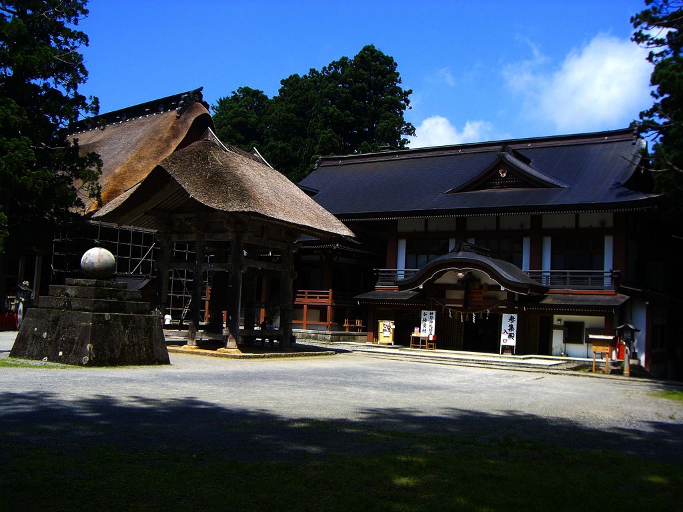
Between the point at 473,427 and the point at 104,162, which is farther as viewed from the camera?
the point at 104,162

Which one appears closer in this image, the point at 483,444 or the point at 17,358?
the point at 483,444

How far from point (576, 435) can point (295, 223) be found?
10889mm

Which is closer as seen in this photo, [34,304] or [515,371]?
[515,371]

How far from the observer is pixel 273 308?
20.6m

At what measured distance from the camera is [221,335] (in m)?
18.0

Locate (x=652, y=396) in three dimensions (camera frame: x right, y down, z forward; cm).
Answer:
(604, 272, 1224)

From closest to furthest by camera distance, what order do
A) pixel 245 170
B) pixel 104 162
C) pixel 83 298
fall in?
pixel 83 298 → pixel 245 170 → pixel 104 162

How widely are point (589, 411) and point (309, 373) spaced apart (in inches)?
231

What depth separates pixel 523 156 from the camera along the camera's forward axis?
29609mm

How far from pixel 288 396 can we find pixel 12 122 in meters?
15.0

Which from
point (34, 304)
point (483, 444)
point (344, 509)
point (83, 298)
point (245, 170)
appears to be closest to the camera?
point (344, 509)

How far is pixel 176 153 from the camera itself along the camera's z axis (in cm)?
1725

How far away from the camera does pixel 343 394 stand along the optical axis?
9.98m

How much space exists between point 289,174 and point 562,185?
2757 centimetres

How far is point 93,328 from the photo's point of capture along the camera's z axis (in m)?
11.1

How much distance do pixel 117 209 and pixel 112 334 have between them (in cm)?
682

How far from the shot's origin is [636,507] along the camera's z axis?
4.29 meters

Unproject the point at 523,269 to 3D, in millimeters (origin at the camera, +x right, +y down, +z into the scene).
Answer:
(7536, 537, 26062)

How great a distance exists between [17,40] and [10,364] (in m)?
13.8

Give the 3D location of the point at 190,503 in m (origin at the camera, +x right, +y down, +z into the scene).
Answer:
(-0.94, 1.54, 3.92)

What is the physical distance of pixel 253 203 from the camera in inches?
616

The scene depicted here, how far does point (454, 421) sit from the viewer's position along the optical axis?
7.74m
